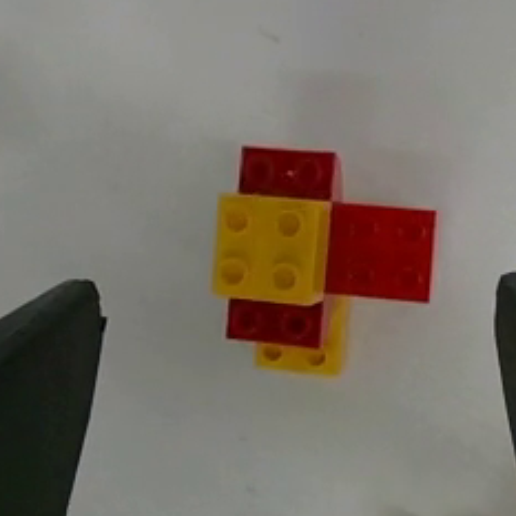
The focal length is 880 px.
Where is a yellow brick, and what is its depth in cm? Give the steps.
Position in the image: (271, 240)
Edge pixels: (214, 244), (325, 254)
Span in the image = √((325 − 214)² + (254 − 244)²) = 111 px
Actual span ≈ 3.4 cm
Distance = focal length × actual span ÷ span in the image = 880 × 3.4 ÷ 111 = 27.0 cm
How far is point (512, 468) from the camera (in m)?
0.323
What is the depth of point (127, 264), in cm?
35.1
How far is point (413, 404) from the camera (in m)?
0.330
